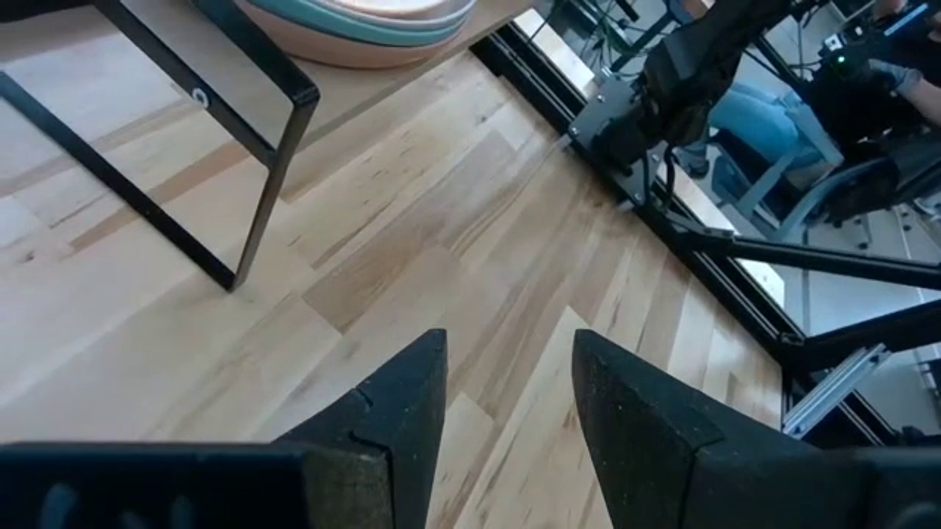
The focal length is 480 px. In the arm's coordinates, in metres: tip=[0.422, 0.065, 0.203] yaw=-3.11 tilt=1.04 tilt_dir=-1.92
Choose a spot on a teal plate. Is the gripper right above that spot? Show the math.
Teal plate: pixel (393, 36)
Where the gripper would land: (288, 483)
Gap right in the picture ≈ -0.030 m (measured parallel to the ground, though from here the point appears right of the landing spot)
Gap up in the picture ≈ 0.150 m
Picture right, in the arm's axes = (cos(yaw), sin(yaw)) = (cos(-3.11), sin(-3.11)) = (-1.000, -0.032)
Picture up, in the arm's axes = (-sin(yaw), cos(yaw)) = (0.032, -1.000)
Move = gap right * picture right + gap up * picture up = -0.030 * (-1.000, -0.032) + 0.150 * (0.032, -1.000) = (0.035, -0.149) m
Target = tip + move = (0.422, 0.065) + (0.035, -0.149) = (0.457, -0.084) m
Distance to move = sqrt(0.035^2 + (-0.149)^2) = 0.153 m
Lined up (within 0.02 m)? 0.153 >= 0.02, so no
